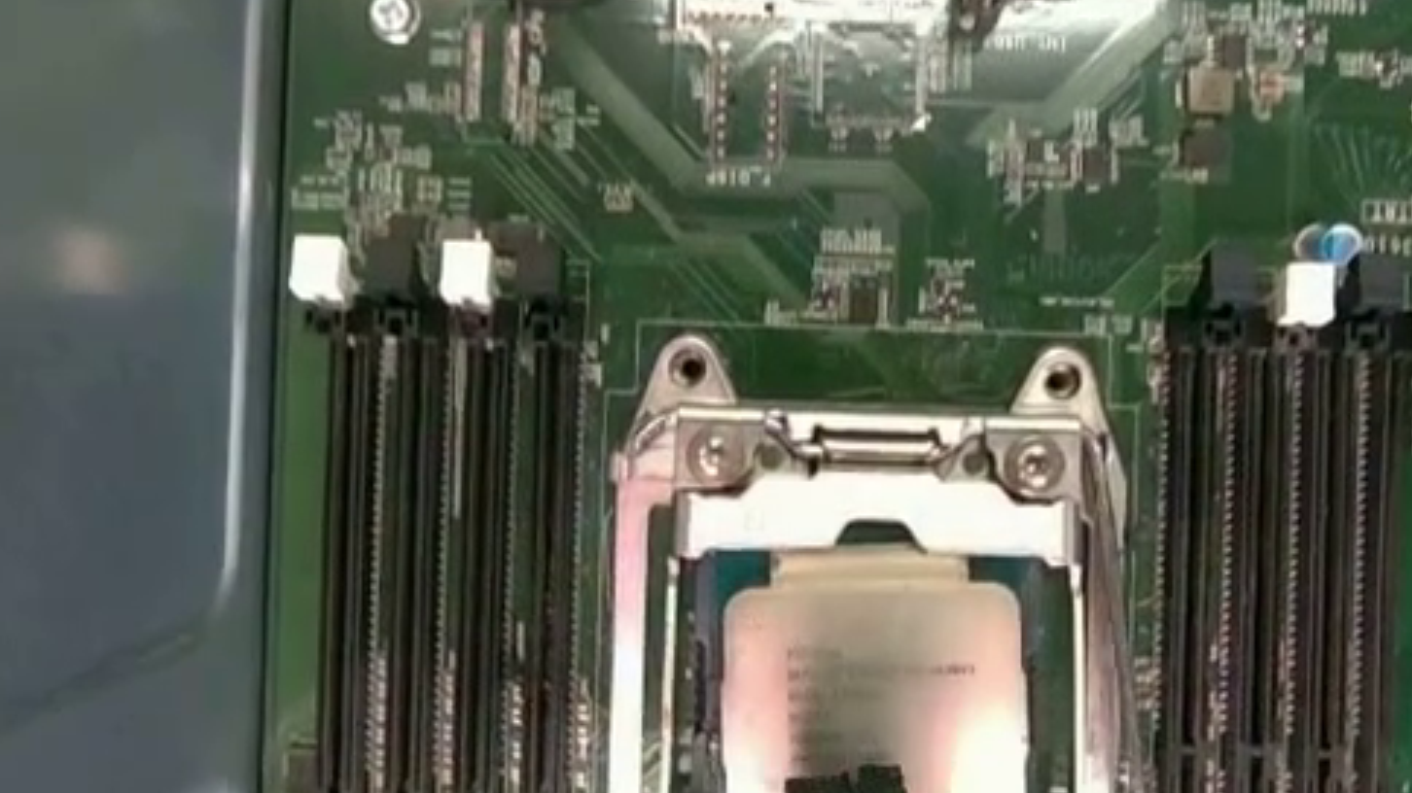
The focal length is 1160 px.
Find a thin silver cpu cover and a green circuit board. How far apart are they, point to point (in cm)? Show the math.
Thin silver cpu cover: pixel (867, 654), depth ≈ 16.5 cm
Green circuit board: pixel (765, 138), depth ≈ 17.5 cm
Offset in the image plane ≈ 7.7 cm
Depth offset = 17.5 - 16.5 = 1.0 cm
Total distance = √(offset in the image plane² + depth offset²) = √(7.7² + 1.0²) = 7.8 cm
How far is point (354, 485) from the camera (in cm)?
17.1
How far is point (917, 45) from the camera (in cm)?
17.5
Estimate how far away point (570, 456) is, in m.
0.172
